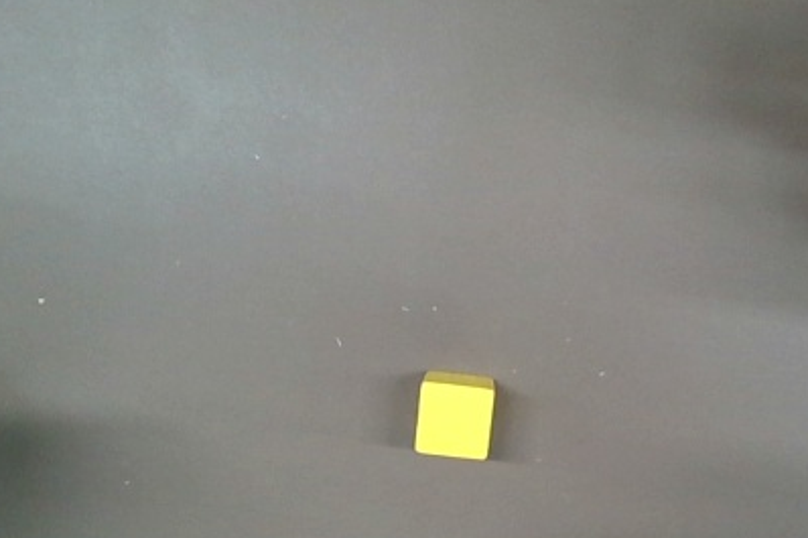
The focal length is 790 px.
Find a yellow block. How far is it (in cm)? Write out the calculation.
Pixel: (457, 417)
Endpoints: (418, 411), (494, 419)
Apparent size = √((494 − 418)² + (419 − 411)²) = 76 px
Physical size ≈ 5.0 cm
Distance from the camera = focal length × physical size / apparent size = 790 × 5.0 / 76 = 52.0 cm
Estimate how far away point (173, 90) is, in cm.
55.2
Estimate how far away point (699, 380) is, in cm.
57.5
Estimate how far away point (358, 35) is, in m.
0.547
